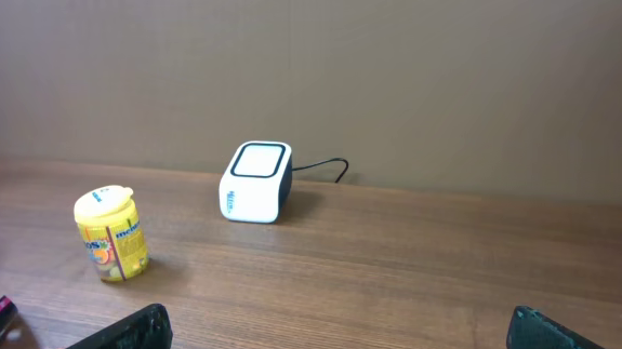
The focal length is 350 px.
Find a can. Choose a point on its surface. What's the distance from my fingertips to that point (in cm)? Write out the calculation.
Where the fingertips would meet: at (338, 321), depth ≈ 9.5 cm
Can: at (106, 214), depth ≈ 36.2 cm
Forward = object depth - fingertip depth = 36.2 - 9.5 = 26.7 cm
Right of the fingertips ≈ -24.2 cm
Down from the fingertips ≈ -1.3 cm
Straight-line distance = √(forward² + right² + down²) = √(26.7² + (-24.2)² + (-1.3)²) = 36.1 cm
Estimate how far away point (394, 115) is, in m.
0.60
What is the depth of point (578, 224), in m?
0.53
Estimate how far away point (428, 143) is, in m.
0.61
